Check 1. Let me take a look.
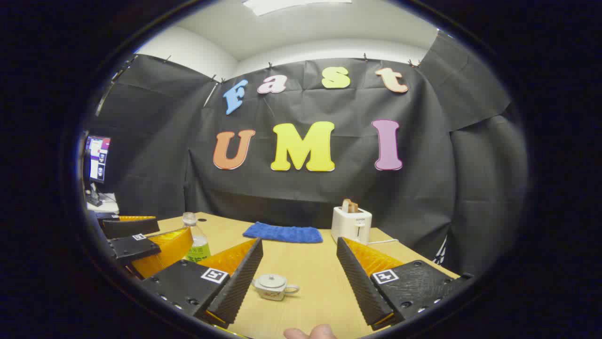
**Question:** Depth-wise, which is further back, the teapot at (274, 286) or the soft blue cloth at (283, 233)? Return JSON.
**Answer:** {"estimate": "soft blue cloth"}

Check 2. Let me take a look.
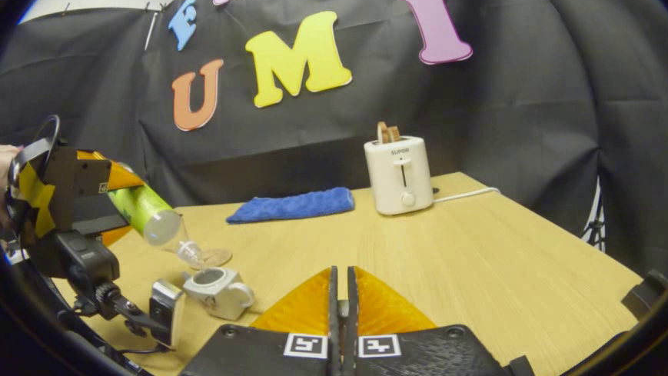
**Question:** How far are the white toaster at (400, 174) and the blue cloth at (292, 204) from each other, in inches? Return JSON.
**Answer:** {"estimate_in": 13.0}

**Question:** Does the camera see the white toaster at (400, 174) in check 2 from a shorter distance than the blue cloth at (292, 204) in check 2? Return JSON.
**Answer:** {"estimate": true}

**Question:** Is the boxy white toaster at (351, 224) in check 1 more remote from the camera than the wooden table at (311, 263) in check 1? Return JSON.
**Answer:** {"estimate": true}

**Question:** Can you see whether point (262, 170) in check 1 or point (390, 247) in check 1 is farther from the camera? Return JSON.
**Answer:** {"estimate": "point (262, 170) in check 1"}

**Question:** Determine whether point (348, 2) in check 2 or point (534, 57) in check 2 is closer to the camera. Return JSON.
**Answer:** {"estimate": "point (534, 57) in check 2"}

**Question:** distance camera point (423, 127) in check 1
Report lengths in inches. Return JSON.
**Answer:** {"estimate_in": 24.4}

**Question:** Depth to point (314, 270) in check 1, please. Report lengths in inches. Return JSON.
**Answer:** {"estimate_in": 14.3}

